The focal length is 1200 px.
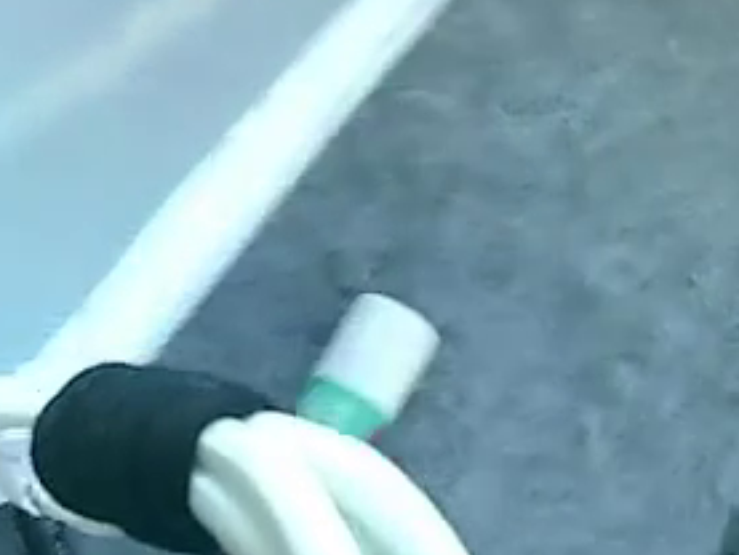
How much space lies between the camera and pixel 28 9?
1.011ft

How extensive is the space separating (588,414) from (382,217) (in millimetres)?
67

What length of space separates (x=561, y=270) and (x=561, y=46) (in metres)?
0.060

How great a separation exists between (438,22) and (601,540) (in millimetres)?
134

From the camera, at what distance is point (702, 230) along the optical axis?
274 millimetres

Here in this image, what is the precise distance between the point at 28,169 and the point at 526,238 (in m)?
0.120

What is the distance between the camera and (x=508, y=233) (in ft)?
0.911

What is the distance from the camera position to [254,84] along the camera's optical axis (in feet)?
0.974

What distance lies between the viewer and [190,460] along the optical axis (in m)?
0.115

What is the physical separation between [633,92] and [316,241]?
0.085 meters

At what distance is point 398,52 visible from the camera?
296 mm

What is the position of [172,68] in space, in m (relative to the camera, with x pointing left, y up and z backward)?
(0.049, 0.052, -0.301)

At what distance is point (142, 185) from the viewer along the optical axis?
0.288m

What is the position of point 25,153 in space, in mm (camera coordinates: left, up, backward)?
(82, 30, -293)

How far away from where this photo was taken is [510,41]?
298 millimetres

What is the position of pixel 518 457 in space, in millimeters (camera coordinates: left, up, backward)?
(-32, -39, -257)

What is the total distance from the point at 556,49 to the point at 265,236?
3.37 inches

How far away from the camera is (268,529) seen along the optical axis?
0.109 m
